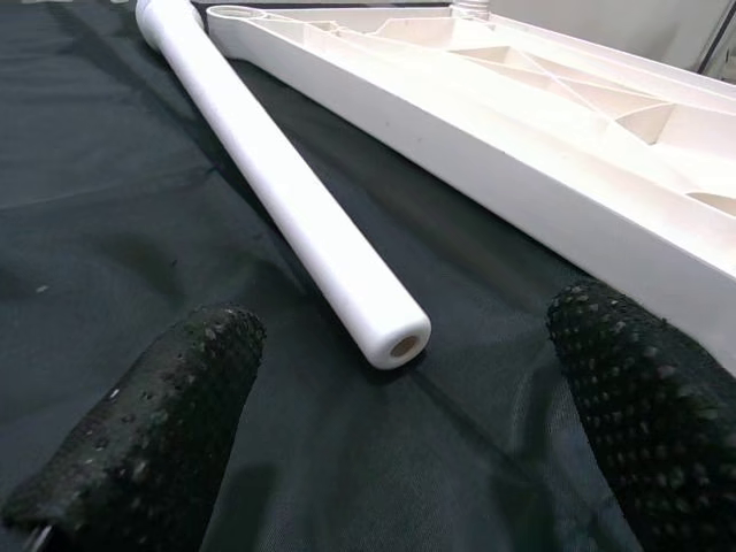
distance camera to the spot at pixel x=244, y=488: 12.1 cm
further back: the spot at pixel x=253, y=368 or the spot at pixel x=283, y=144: the spot at pixel x=283, y=144
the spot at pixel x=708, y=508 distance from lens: 5.7 cm
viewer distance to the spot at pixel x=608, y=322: 7.8 cm
